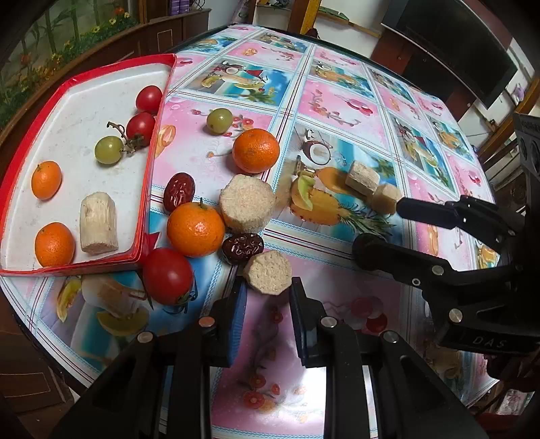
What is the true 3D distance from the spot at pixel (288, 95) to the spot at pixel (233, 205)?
Best guess: 19.5 cm.

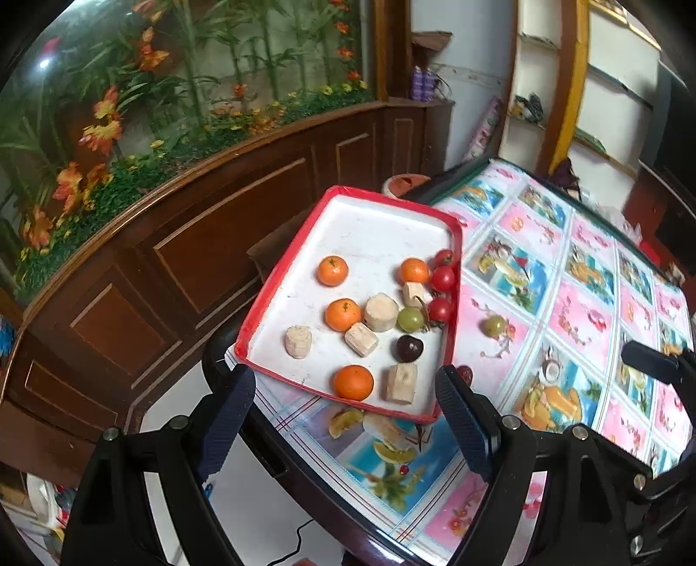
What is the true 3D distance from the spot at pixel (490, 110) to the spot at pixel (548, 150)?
Best guess: 39.0 cm.

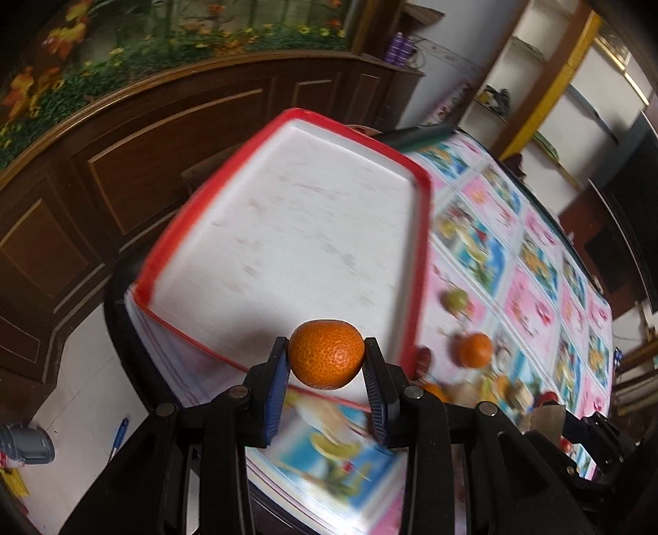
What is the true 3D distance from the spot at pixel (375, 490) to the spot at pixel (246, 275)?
Best guess: 19.3 cm.

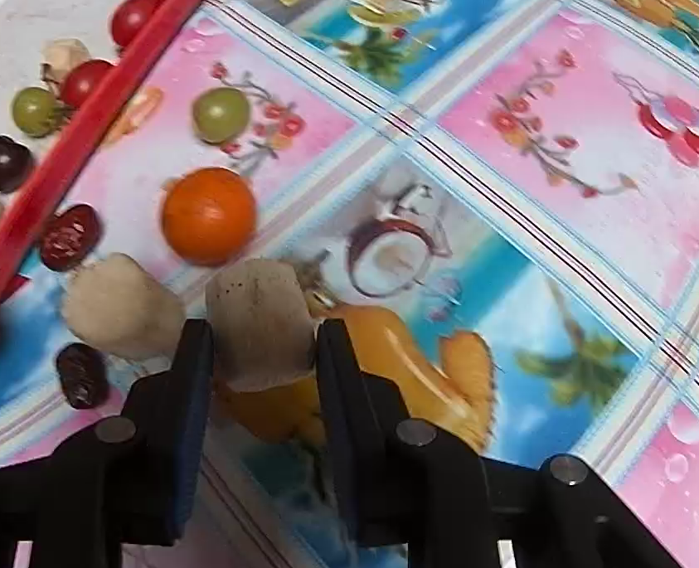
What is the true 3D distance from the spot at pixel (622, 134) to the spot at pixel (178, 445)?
Best guess: 20.8 cm.

